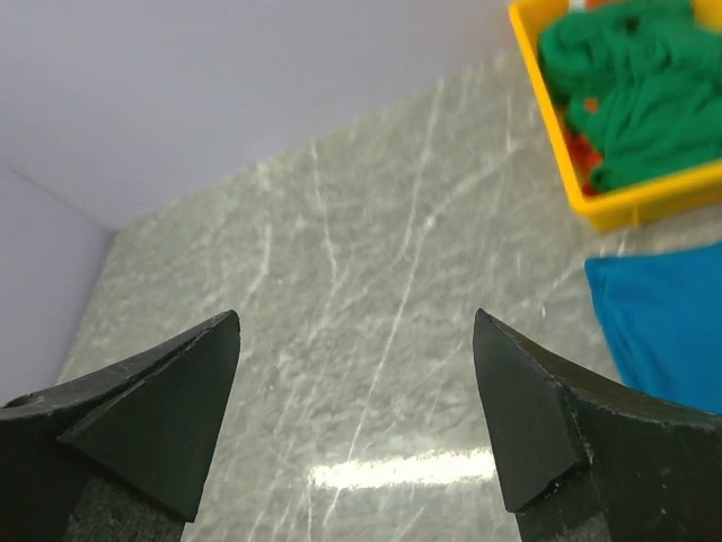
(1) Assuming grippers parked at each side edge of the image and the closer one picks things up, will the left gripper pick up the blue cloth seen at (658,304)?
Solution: no
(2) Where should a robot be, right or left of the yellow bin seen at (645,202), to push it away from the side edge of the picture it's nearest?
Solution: right
